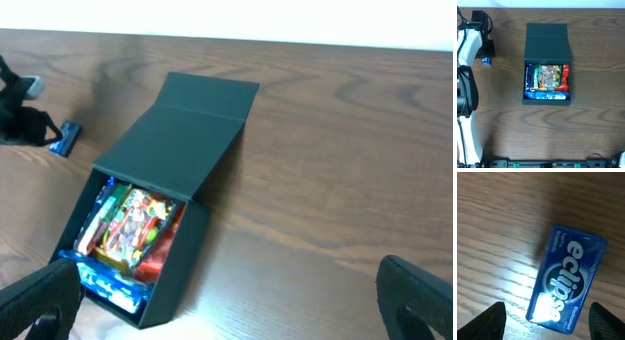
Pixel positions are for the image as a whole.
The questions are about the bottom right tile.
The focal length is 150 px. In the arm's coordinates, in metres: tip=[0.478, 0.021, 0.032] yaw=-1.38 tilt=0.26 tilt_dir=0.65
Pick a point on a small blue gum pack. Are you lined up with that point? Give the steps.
Small blue gum pack: at (568, 279)
Spot straight below the gripper: (547, 297)
Error right in the image ≈ 0.015 m
Error up in the image ≈ 0.015 m
Image right, in the arm's axes = (cos(yaw), sin(yaw)) = (cos(-1.38), sin(-1.38)) = (0.190, -0.982)
Image up, in the arm's axes = (-sin(yaw), cos(yaw)) = (0.982, 0.190)
Move = error right · image right + error up · image up = 0.015 · (0.190, -0.982) + 0.015 · (0.982, 0.190) = (0.018, -0.012) m
New position = tip + move = (0.478, 0.021) + (0.018, -0.012) = (0.496, 0.009) m
Distance to move = √(0.018² + (-0.012)²) = 0.022 m
Lined up (within 0.02 m)? 0.022 ≥ 0.02, so no
